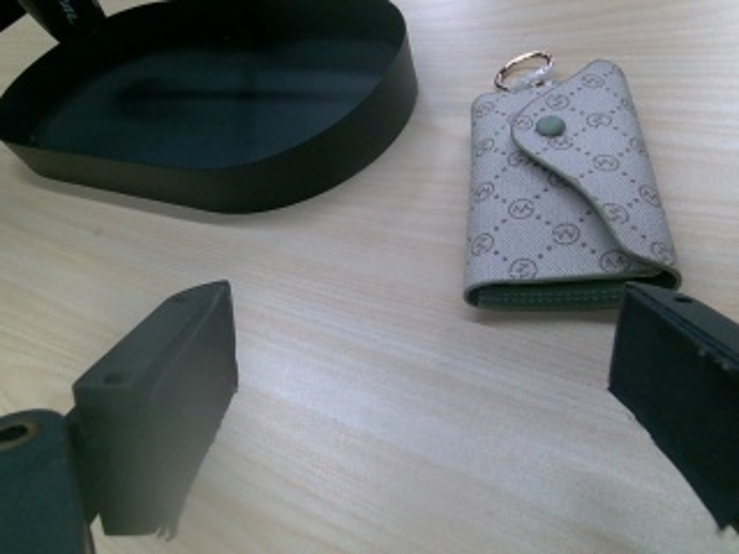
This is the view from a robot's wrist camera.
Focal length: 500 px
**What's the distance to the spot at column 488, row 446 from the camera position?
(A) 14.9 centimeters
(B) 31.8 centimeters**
A

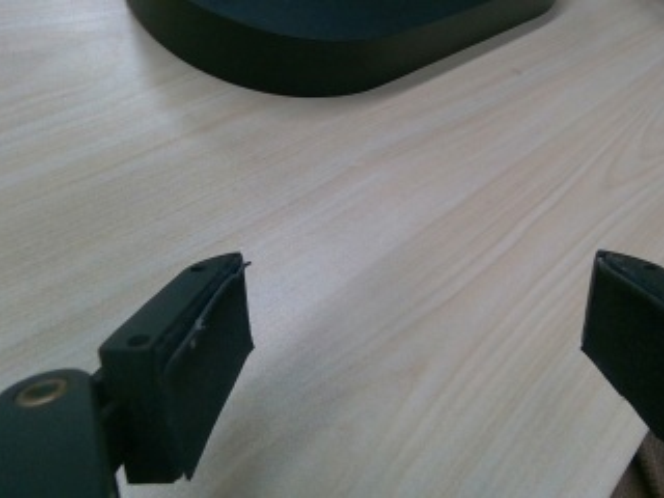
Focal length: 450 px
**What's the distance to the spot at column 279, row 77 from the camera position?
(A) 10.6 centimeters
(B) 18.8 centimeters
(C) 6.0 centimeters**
B

